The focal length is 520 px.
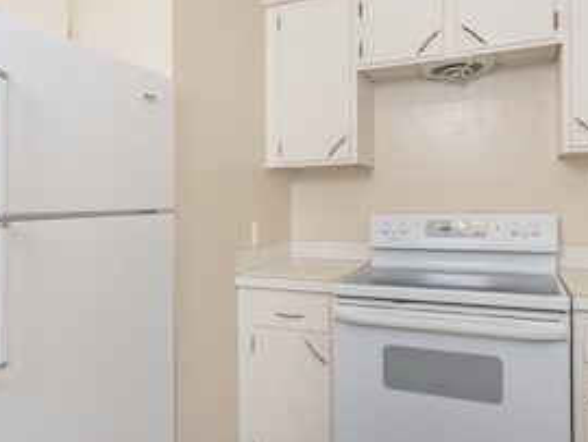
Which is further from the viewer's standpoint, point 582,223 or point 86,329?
point 582,223

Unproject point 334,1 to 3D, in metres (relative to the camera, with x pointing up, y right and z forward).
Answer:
(1.05, 0.17, 2.46)

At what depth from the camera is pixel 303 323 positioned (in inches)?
86.4

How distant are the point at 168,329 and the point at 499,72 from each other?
1904 millimetres

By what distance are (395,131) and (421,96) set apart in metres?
0.21

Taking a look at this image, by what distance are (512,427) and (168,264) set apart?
1.28 metres

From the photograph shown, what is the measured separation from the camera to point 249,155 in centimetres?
242

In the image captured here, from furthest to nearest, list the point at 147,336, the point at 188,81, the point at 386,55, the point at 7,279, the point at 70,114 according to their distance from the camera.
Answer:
the point at 386,55 > the point at 188,81 > the point at 147,336 > the point at 70,114 > the point at 7,279

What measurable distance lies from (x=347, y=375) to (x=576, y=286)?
2.92 ft

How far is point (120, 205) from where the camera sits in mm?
1492

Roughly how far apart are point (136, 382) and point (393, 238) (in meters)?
1.37

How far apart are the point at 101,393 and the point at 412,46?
186 cm

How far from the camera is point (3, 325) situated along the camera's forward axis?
107cm

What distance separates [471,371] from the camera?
74.0 inches

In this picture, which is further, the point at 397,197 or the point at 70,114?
the point at 397,197

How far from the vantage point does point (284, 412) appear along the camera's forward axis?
2228mm

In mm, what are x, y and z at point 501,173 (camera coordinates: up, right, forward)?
(228, 949, 2512)

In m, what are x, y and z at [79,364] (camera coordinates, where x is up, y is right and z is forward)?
(-0.38, -0.58, 1.35)

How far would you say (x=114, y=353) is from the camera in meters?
1.48

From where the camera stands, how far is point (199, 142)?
2014 millimetres

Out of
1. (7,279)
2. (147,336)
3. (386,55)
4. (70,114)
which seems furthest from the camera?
(386,55)

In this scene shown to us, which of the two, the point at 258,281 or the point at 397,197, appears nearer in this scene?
the point at 258,281

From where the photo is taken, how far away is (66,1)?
1.94 meters
